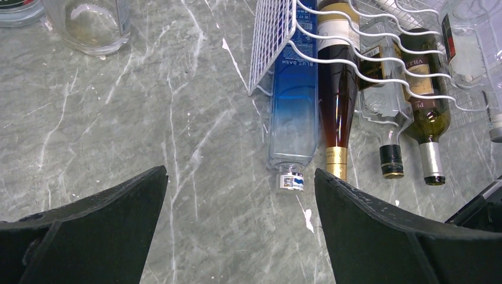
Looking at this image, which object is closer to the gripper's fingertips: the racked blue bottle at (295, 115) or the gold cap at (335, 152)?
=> racked blue bottle
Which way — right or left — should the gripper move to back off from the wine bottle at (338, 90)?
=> left
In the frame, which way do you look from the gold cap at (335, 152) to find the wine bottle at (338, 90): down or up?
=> up
